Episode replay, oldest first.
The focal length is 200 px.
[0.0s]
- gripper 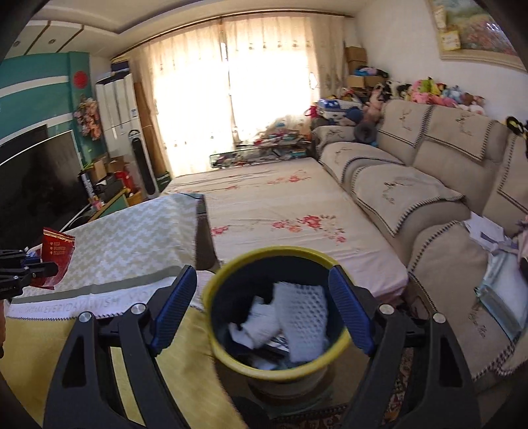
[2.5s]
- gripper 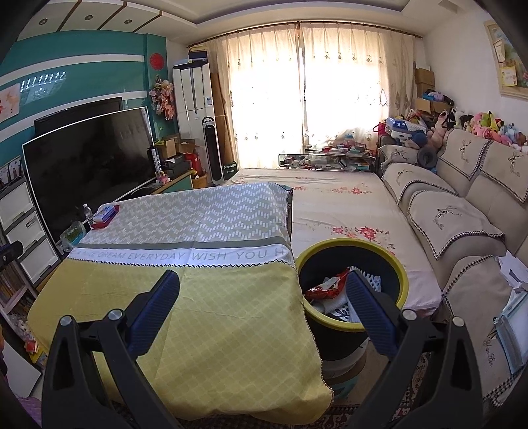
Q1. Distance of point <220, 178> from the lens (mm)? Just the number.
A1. 2678

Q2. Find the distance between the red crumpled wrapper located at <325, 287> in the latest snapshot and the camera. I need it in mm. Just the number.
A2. 395

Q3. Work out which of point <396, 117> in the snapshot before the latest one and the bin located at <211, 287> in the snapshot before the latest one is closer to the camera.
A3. bin located at <211, 287> in the snapshot before the latest one

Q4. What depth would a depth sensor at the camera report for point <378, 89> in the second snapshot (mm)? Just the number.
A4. 2005

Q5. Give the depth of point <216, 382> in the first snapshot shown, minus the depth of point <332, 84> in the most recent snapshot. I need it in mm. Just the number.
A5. -2009

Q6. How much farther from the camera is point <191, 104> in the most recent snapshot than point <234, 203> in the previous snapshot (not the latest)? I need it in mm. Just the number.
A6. 714

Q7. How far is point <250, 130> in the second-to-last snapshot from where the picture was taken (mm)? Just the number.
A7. 2574

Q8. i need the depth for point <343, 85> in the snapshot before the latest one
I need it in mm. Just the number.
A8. 2184

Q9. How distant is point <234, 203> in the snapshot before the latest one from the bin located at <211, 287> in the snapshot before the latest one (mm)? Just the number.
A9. 1304

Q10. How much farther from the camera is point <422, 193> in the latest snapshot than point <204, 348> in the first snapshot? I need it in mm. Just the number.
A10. 879

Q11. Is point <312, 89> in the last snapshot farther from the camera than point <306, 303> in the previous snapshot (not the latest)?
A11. yes

